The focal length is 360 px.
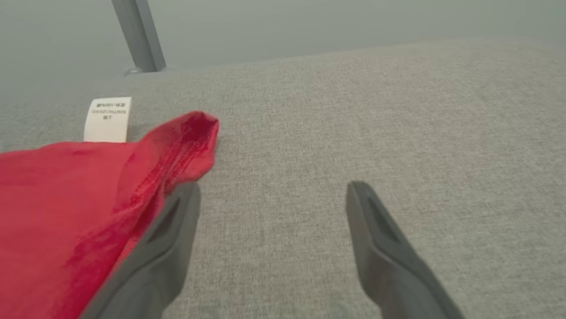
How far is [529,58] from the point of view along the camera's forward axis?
30.5 centimetres

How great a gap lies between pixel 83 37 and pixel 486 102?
61.6cm

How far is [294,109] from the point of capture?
248mm

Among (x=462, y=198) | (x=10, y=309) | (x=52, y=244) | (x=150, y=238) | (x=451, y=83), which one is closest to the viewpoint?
(x=150, y=238)

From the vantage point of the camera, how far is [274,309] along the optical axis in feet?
0.44

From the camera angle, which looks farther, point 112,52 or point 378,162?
point 112,52

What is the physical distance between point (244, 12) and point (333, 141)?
1.434ft

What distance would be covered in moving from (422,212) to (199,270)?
0.10 metres

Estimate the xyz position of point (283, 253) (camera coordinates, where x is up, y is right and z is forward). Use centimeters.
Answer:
(-4.0, 0.0, 15.3)

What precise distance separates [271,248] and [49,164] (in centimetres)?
13.9

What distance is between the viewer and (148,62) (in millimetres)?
637

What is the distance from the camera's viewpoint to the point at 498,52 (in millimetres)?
319

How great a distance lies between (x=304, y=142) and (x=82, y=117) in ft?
0.54

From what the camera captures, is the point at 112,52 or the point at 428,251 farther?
the point at 112,52

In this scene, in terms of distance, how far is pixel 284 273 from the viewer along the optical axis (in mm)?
147

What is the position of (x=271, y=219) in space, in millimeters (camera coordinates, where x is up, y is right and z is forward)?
(-28, -6, 169)

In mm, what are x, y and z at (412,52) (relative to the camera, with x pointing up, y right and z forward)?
(96, 116, 329)

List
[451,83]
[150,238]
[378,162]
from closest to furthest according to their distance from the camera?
[150,238] → [378,162] → [451,83]

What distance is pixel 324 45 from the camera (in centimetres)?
61.9

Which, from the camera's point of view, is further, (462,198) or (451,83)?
(451,83)

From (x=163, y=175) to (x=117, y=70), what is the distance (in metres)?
0.54

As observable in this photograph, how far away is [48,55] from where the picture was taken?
2.003 feet

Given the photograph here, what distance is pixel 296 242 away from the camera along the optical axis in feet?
0.52
